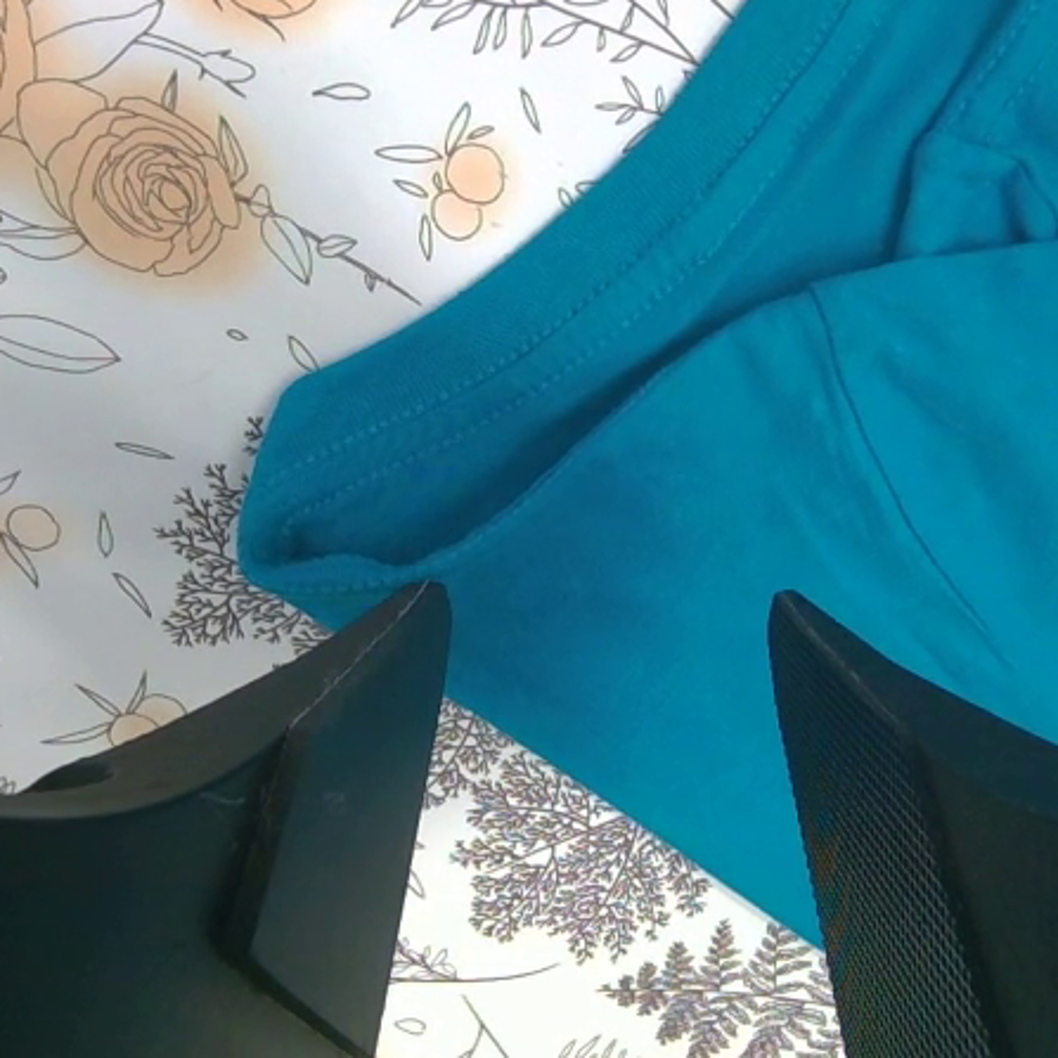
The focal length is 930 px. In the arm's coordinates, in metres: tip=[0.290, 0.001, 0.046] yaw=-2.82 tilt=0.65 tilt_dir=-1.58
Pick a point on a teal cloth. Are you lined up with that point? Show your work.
Teal cloth: at (950, 330)
Spot straight below the gripper: (565, 555)
Error right in the image ≈ 0.072 m
Error up in the image ≈ 0.041 m
Image right, in the arm's axes = (cos(yaw), sin(yaw)) = (cos(-2.82), sin(-2.82)) = (-0.949, -0.316)
Image up, in the arm's axes = (-sin(yaw), cos(yaw)) = (0.316, -0.949)
Move = error right × image right + error up × image up = 0.072 × (-0.949, -0.316) + 0.041 × (0.316, -0.949) = (-0.055, -0.062) m
Goal = tip + move = (0.290, 0.001) + (-0.055, -0.062) = (0.235, -0.061) m
Distance to move = √((-0.055)² + (-0.062)²) = 0.083 m
Lined up (within 0.02 m)? 0.083 ≥ 0.02, so no
